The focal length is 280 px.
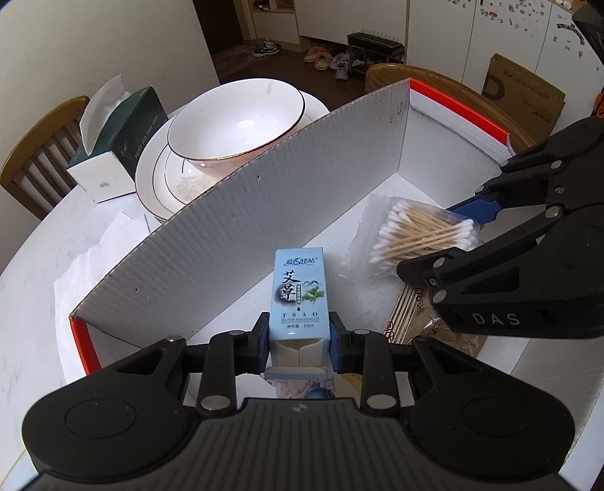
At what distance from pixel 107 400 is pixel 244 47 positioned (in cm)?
304.8

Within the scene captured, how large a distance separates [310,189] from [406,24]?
5.892 feet

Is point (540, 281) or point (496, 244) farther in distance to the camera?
point (496, 244)

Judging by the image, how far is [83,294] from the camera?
24.0 centimetres

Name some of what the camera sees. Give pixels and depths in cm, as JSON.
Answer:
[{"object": "swab bag", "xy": [415, 234], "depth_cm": 16.8}, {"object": "white napkin", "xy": [94, 257], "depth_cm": 25.9}, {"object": "small light-blue essential-oil box", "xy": [298, 291], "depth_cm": 14.8}]

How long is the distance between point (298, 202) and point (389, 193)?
0.351 ft

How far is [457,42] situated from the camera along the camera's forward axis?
1.06 metres

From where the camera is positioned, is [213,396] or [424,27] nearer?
[213,396]

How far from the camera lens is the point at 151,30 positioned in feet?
2.16

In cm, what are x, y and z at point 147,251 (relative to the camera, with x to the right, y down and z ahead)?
(-7.7, 0.0, 13.0)

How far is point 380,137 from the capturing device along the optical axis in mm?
204

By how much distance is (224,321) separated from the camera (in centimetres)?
21.2

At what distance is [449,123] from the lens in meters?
0.17

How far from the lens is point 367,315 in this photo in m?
0.20

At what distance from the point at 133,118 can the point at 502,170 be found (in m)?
0.38

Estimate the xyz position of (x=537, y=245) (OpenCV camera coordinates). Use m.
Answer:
(0.082, -0.002, 0.071)

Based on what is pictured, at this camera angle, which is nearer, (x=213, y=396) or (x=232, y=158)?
(x=213, y=396)

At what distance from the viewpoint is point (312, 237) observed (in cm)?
23.6
